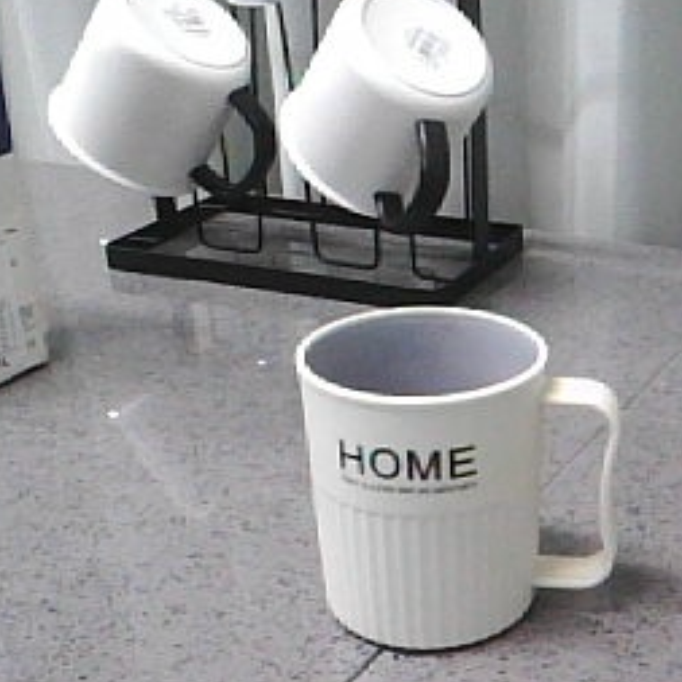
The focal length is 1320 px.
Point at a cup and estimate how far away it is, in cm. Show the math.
Location: (467, 473)
Edge pixels: (447, 307), (488, 633)
Apparent span = sqrt((488 - 447)^2 + (633 - 307)^2) = 329 px
Physical span ≈ 11.4 cm
Depth = focal length * physical span / apparent span = 1320 * 11.4 / 329 = 45.7 cm
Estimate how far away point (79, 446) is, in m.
0.595
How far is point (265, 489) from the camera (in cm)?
55.9
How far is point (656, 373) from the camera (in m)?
0.666
